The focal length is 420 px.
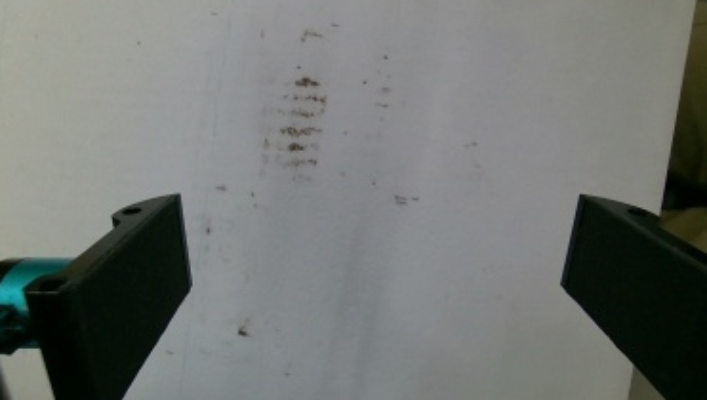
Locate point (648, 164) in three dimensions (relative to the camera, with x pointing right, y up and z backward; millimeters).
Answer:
(187, 22, -267)

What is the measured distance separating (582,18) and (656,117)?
7.9 centimetres

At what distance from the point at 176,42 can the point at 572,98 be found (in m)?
0.274

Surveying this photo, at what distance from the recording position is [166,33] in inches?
11.58

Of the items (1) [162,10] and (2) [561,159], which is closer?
(2) [561,159]

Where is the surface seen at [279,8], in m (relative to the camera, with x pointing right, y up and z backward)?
(-0.052, 0.134, -0.287)

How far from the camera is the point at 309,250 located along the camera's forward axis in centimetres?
28.5

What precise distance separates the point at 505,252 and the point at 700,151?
0.281 meters

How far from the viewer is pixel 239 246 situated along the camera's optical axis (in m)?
0.289

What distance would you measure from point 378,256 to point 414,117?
0.097 meters

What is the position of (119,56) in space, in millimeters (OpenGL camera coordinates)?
(-173, 106, -297)

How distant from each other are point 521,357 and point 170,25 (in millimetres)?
334

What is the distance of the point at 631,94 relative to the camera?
0.269m

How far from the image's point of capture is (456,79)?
10.92 inches

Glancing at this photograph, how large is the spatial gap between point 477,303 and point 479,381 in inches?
2.05

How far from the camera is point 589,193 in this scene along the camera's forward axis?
10.65 inches

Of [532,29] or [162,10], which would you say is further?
[162,10]

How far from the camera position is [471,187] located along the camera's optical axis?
0.276m

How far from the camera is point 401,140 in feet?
0.918

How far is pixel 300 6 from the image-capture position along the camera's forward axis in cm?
28.6
